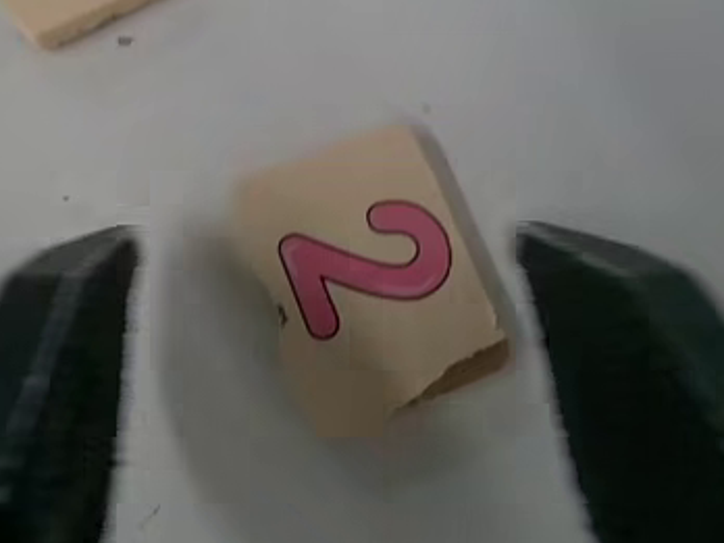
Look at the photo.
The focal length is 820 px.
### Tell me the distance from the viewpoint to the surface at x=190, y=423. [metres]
Roughly 0.104 m

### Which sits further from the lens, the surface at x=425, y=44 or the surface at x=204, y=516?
The surface at x=425, y=44

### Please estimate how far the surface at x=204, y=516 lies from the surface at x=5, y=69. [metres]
Roughly 0.071 m

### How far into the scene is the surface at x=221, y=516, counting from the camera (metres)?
Roughly 0.101 m

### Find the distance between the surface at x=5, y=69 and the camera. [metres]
Roughly 0.116 m

